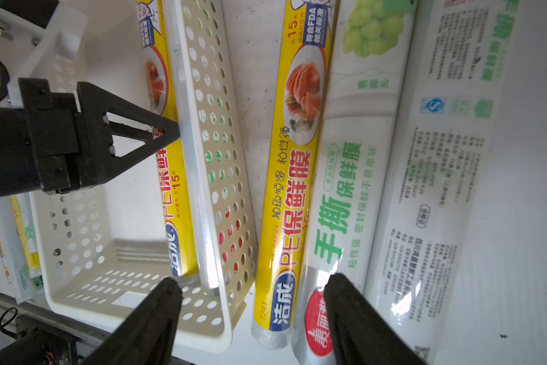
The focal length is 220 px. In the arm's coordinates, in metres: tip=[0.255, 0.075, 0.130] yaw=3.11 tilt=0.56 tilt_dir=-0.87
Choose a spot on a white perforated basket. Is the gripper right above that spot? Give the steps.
White perforated basket: at (99, 227)
Where the gripper would land: (288, 229)
Gap right in the picture ≈ -0.278 m
Gap up in the picture ≈ -0.044 m
Picture right, in the arm's axes = (cos(yaw), sin(yaw)) = (cos(3.11), sin(3.11)) = (-1.000, 0.032)
Picture up, in the arm's axes = (-sin(yaw), cos(yaw)) = (-0.032, -1.000)
Move = gap right × picture right + gap up × picture up = -0.278 × (-1.000, 0.032) + (-0.044) × (-0.032, -1.000) = (0.279, 0.035) m
New position = tip + move = (0.255, 0.075) + (0.279, 0.035) = (0.534, 0.110) m
Distance to move = √(0.279² + 0.035²) = 0.281 m
Lined up (within 0.02 m)? 0.281 ≥ 0.02, so no
